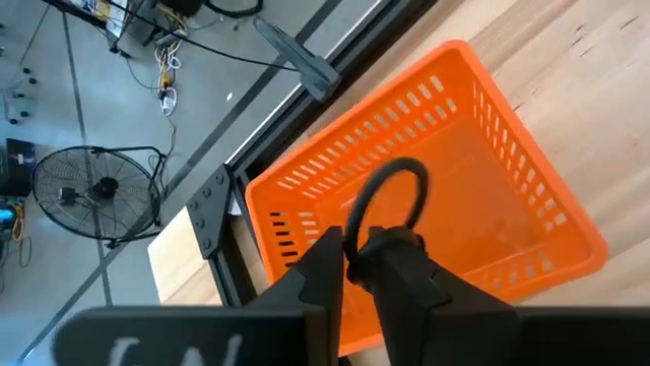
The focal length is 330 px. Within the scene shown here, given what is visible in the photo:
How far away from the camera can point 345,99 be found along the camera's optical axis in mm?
255

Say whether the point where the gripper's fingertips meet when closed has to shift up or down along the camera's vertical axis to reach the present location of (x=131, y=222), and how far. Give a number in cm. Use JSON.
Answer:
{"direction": "down", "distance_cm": 16.8}

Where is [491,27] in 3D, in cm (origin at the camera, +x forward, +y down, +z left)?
(20.2, -9.8, -10.1)

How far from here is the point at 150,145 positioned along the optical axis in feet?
6.643

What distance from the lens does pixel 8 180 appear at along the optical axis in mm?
3027

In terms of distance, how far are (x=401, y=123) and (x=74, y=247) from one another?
118.84 inches

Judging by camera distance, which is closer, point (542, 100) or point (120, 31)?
point (542, 100)

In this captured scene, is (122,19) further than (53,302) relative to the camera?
No

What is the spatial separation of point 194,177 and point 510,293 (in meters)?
1.777

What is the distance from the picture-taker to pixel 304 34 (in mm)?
1443

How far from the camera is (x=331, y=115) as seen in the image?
26.1 centimetres

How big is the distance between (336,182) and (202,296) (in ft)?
0.587

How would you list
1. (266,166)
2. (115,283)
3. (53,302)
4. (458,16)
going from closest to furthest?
1. (458,16)
2. (266,166)
3. (115,283)
4. (53,302)

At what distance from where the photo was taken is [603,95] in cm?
16.6

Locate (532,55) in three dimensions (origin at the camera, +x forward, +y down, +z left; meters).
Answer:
(0.187, -0.075, -0.117)

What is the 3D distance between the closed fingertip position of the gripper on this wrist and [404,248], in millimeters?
25

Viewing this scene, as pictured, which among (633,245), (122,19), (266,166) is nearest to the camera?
(633,245)

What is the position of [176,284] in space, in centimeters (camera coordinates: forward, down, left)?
(33.5, 10.1, 15.5)

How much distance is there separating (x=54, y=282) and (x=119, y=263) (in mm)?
1039

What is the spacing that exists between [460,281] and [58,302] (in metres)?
3.288

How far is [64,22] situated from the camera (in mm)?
3289

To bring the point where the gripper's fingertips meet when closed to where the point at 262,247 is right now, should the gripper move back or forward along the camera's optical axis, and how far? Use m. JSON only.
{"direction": "forward", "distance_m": 0.092}

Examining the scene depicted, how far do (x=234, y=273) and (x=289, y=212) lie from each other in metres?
0.084

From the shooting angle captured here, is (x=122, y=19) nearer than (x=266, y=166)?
No

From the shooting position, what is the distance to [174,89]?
196.3cm

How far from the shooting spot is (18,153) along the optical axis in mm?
3187

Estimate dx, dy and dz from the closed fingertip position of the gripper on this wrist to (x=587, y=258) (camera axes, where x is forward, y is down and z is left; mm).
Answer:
(5, 7, -81)
